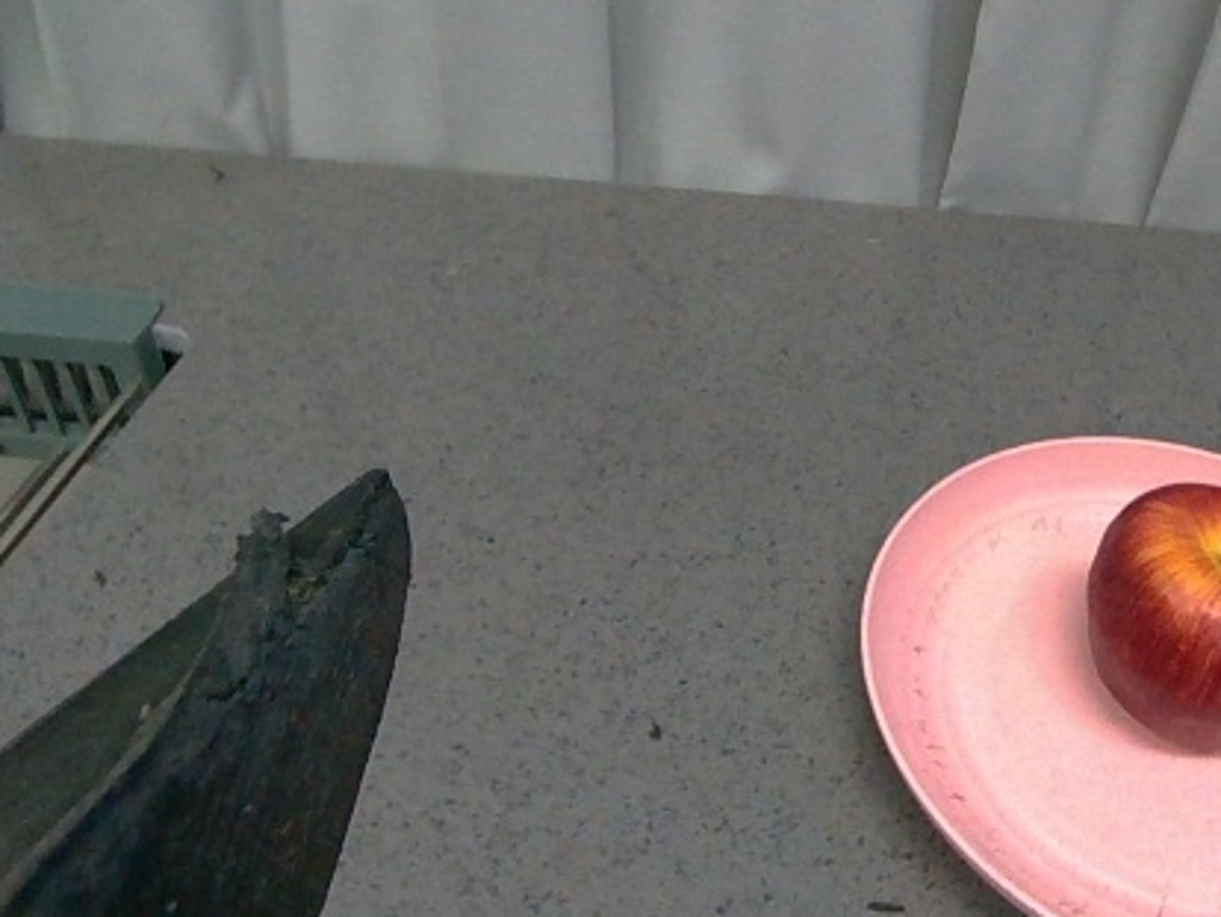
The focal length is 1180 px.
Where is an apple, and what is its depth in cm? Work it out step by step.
Location: (1207, 588)
Endpoints: (1213, 485), (1213, 747)
Size in pixels = 747 - 485 = 262 px
Physical size ≈ 8.6 cm
Distance from the camera = focal length * physical size / size in pixels = 1180 * 8.6 / 262 = 38.7 cm
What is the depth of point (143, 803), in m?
0.064
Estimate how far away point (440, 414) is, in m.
0.548
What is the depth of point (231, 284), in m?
0.635
